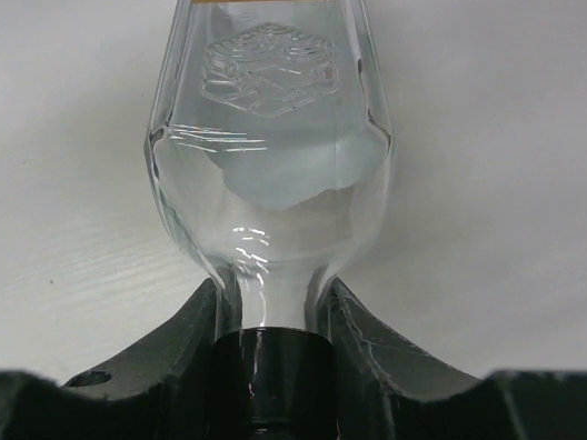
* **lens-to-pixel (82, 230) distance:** 258 mm.
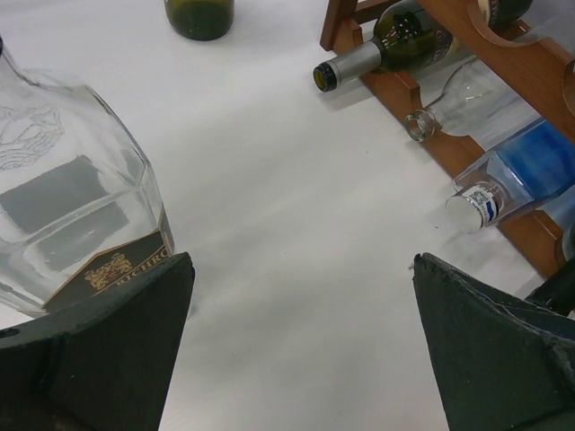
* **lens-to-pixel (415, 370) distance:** 294 mm.
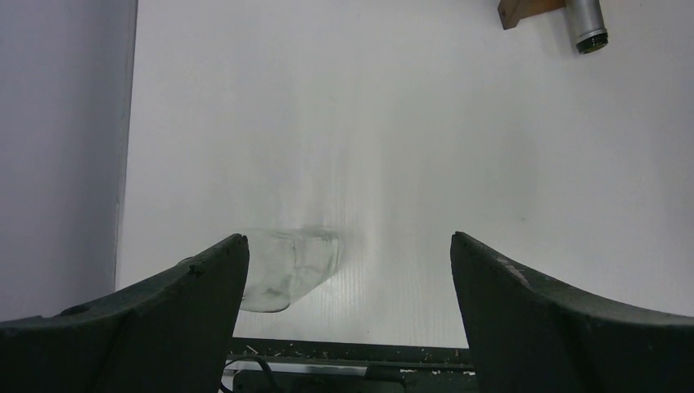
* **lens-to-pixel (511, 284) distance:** 92 mm.
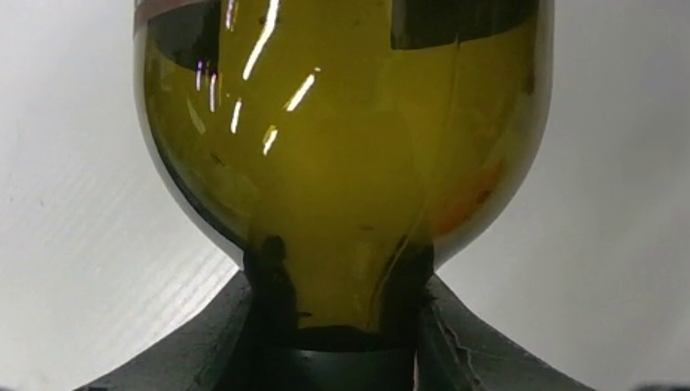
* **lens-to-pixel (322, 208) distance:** 93 mm.
